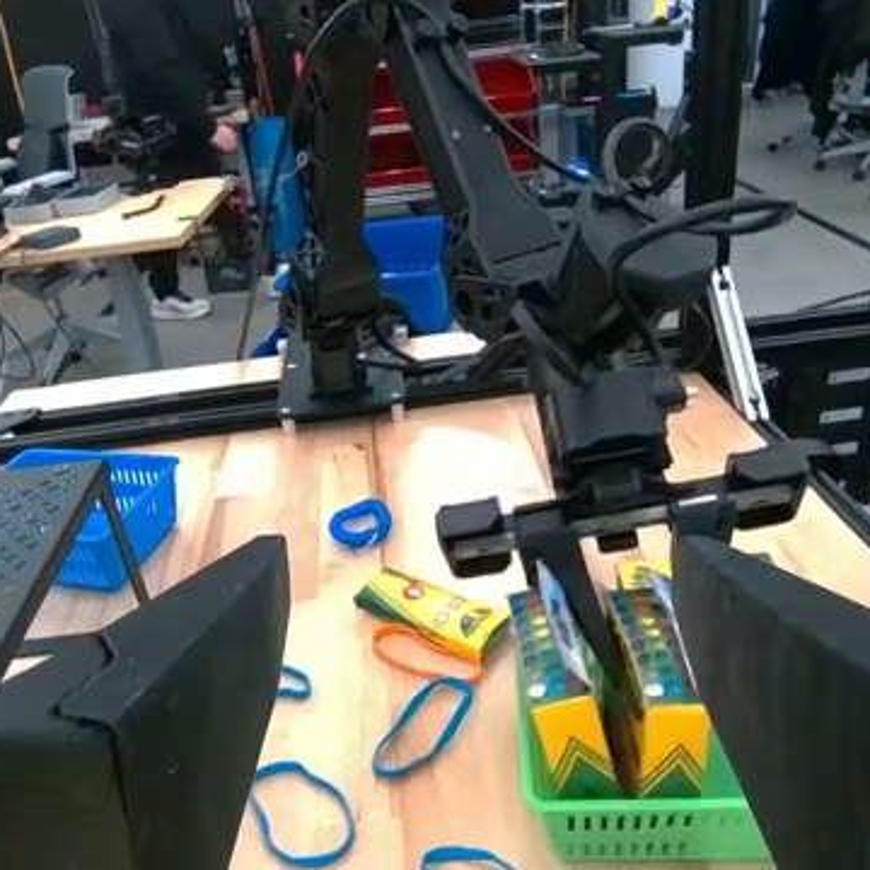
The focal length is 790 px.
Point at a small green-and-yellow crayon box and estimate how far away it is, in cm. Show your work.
Position in the image: (559, 675)
Edge pixels: (535, 593), (583, 795)
Apparent size = √((583 − 535)² + (795 − 593)²) = 208 px
True size ≈ 9.4 cm
Depth = focal length × true size ÷ apparent size = 790 × 9.4 ÷ 208 = 35.7 cm
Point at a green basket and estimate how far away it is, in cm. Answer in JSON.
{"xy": [660, 830], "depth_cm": 33.5}
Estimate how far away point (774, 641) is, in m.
0.082
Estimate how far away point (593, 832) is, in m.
0.342
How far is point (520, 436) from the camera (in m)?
0.709
